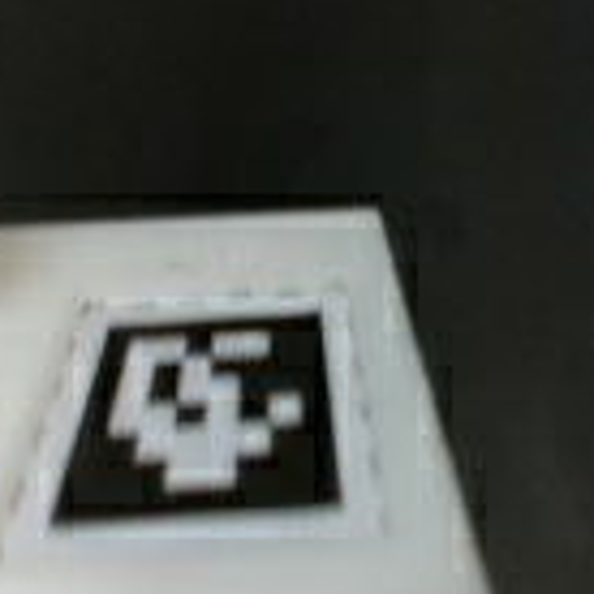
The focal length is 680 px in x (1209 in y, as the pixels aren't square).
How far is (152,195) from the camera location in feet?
0.43

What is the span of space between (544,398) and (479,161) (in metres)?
0.03

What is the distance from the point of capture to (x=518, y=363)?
13.7cm

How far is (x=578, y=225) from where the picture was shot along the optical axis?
5.21 inches

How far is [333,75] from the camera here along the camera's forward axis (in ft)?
0.42

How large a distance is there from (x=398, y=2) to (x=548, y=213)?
3.7cm

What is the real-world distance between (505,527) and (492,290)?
0.03m

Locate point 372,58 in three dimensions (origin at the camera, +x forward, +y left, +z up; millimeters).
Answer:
(126, -14, 25)

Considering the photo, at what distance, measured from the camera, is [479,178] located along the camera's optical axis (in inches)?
5.14

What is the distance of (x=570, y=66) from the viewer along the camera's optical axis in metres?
0.13

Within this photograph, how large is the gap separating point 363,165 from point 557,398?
4.9 centimetres

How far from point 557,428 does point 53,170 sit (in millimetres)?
104

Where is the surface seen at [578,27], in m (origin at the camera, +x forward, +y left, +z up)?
(0.125, -0.051, 0.027)

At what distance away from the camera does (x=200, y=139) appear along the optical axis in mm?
129

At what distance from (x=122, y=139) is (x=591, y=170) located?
3.50 inches

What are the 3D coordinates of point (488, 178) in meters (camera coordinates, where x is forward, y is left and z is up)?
(0.130, -0.036, 0.013)

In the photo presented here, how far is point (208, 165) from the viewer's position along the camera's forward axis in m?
0.13

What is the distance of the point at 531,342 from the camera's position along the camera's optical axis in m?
0.14
